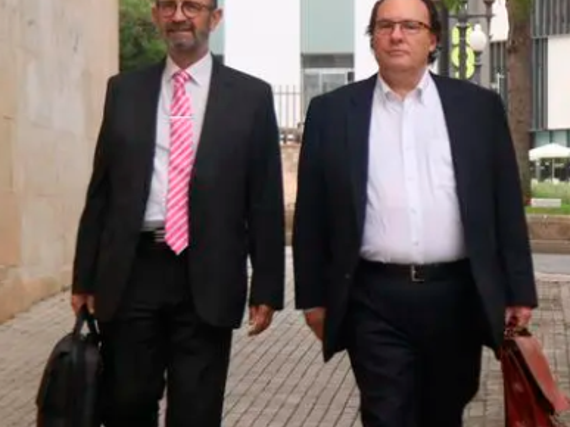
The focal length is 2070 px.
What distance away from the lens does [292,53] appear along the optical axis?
5695cm

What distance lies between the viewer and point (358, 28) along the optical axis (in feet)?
183

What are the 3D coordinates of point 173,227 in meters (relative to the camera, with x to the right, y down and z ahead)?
(-0.38, 0.05, 6.95)

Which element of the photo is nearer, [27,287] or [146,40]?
[27,287]

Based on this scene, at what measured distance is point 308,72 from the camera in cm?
5698

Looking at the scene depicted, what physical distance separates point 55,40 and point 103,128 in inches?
388

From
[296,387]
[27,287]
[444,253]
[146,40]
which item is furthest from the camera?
[146,40]

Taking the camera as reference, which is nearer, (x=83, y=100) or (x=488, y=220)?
(x=488, y=220)

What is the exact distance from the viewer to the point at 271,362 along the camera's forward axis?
1347 cm

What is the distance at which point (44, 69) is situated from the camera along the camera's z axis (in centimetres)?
1640

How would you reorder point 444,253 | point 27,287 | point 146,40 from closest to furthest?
point 444,253
point 27,287
point 146,40

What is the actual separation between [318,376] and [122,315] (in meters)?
5.82

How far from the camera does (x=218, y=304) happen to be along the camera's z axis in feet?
22.8

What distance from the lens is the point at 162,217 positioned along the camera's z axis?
22.9ft

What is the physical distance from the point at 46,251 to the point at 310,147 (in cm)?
1031

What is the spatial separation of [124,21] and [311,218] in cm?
4869

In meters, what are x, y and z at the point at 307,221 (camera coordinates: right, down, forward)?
(0.07, 0.03, 6.55)

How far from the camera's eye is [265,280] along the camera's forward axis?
7.01 metres

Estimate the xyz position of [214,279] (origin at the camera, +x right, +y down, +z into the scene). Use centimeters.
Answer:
(-24, 22, 693)

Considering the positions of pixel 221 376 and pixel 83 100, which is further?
pixel 83 100

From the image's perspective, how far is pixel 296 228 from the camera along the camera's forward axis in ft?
21.5

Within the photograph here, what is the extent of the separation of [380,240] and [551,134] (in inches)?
2916

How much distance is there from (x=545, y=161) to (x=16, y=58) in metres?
61.9
